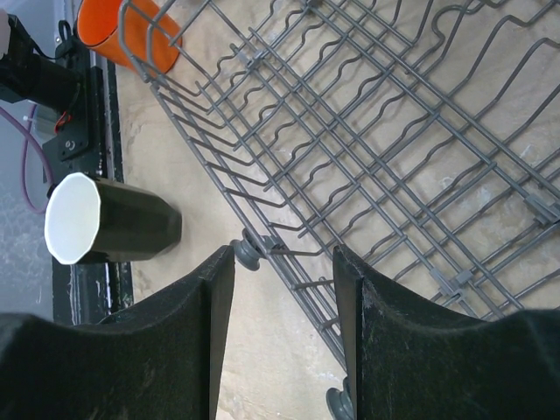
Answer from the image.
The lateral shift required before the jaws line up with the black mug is 6.2 inches left.
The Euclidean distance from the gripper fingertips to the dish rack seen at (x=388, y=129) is 7.8 inches.
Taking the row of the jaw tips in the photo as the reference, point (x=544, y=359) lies below it.
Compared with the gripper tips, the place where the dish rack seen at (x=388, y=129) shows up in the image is higher.
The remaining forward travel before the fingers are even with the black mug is 3.9 inches.
